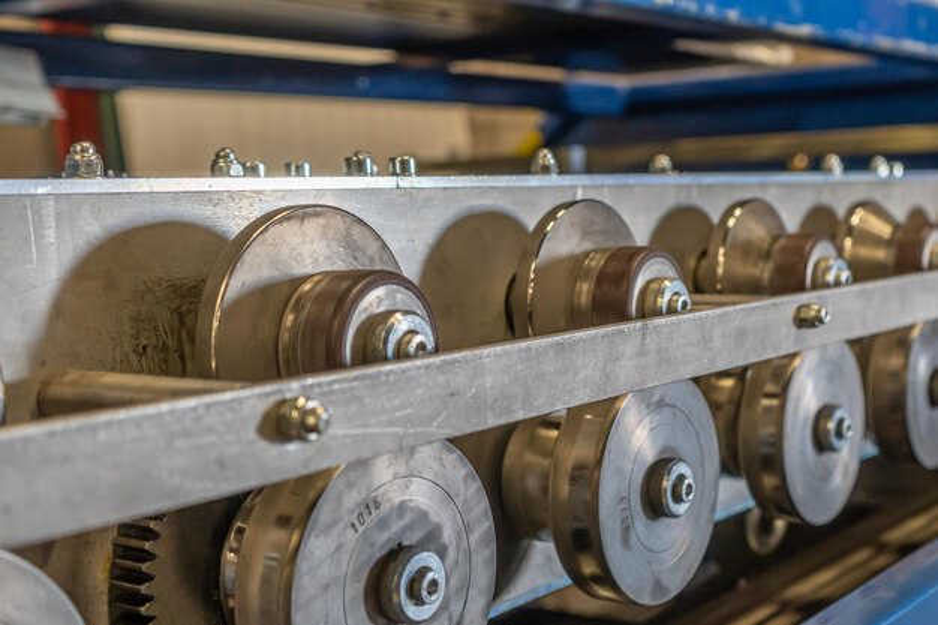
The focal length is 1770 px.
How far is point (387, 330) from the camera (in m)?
0.801
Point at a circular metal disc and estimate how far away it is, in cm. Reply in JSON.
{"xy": [619, 495], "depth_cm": 94.6}
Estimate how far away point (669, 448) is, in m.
0.978
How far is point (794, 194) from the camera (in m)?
1.254
